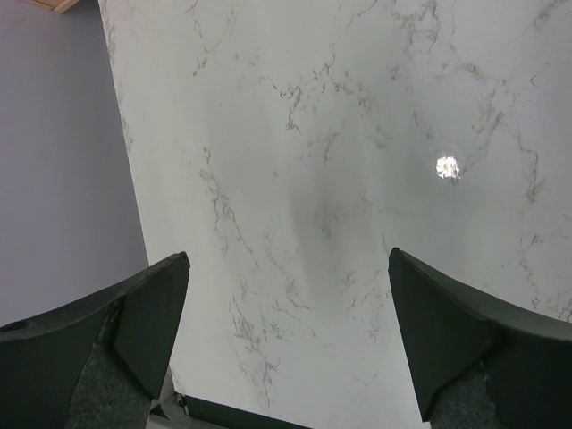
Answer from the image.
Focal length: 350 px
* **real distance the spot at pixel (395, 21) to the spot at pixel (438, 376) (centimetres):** 15
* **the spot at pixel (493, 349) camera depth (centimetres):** 7
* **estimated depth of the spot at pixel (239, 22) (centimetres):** 21
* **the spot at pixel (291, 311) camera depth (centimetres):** 23
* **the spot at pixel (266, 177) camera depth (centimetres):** 22
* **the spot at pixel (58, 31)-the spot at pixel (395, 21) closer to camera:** spot at pixel (395, 21)
